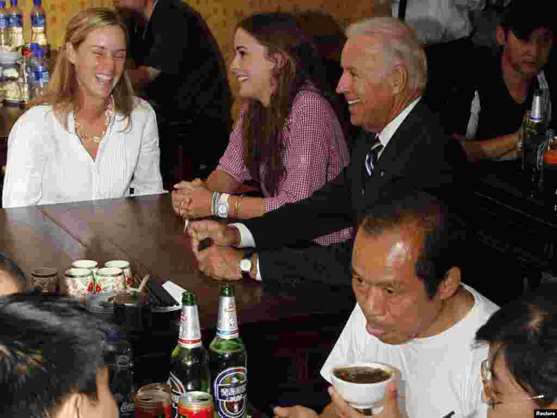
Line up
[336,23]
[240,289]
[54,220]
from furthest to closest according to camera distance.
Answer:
[336,23], [54,220], [240,289]

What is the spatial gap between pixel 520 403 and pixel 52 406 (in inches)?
27.7

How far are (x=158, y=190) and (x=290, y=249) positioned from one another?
4.32 ft

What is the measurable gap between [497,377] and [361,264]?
0.57 meters

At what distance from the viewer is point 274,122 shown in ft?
11.5

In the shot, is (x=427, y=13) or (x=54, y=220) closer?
(x=54, y=220)

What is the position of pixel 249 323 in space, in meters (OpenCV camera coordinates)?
(-0.08, 0.30, 2.33)

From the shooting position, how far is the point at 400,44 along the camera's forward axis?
2.81 metres

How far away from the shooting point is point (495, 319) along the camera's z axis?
1455mm

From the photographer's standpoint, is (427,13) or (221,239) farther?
(427,13)

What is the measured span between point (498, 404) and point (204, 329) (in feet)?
3.29

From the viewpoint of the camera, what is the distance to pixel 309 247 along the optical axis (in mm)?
2670

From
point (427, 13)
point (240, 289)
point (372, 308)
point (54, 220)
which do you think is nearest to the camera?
point (372, 308)

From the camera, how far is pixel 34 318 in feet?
4.00

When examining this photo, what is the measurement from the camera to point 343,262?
260 centimetres

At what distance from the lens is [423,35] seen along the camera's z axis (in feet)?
17.2

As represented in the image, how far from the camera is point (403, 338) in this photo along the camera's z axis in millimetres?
1967

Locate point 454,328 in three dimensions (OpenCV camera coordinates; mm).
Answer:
(382, 259, 1939)

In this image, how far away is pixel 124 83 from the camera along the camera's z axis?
375cm

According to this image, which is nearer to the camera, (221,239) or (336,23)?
(221,239)

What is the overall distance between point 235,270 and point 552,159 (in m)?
1.47

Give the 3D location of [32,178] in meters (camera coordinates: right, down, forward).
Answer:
(-0.97, -0.12, 3.52)

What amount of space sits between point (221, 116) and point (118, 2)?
975 mm
